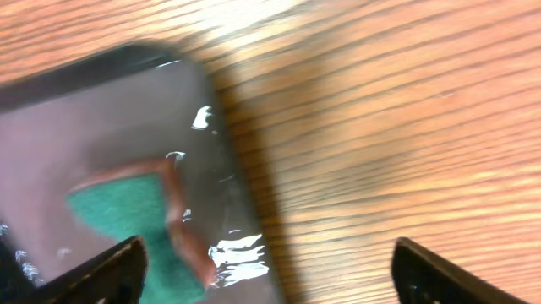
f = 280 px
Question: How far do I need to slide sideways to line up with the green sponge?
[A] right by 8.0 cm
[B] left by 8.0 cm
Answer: B

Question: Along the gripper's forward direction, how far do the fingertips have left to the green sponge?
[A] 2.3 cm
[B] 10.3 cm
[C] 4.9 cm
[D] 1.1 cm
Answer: C

